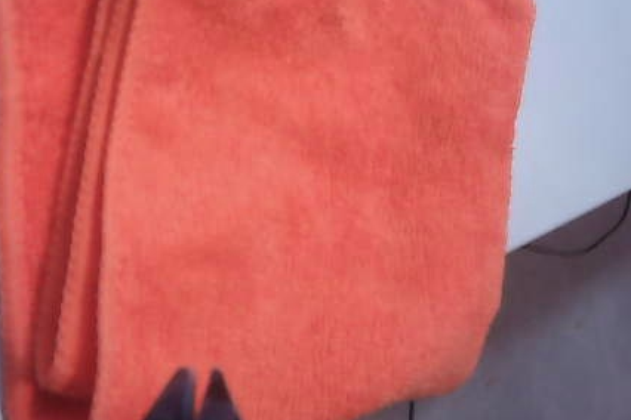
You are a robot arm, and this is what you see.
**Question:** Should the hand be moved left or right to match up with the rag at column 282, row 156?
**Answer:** Right.

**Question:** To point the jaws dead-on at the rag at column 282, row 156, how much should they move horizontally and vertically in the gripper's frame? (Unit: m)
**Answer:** Right: 0.013 metres; down: 0.021 metres.

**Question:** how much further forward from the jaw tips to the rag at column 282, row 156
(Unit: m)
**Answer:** 0.100 metres.

